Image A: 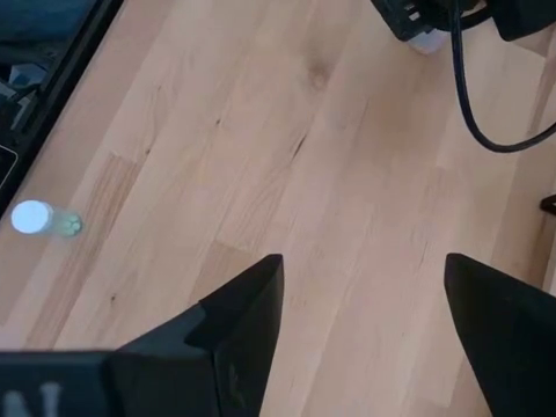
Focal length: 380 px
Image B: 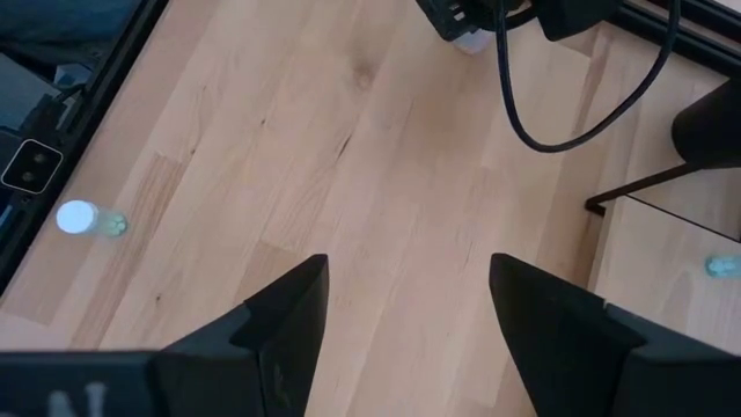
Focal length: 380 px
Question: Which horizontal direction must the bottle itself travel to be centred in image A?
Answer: right

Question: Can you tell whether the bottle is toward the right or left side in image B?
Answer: left

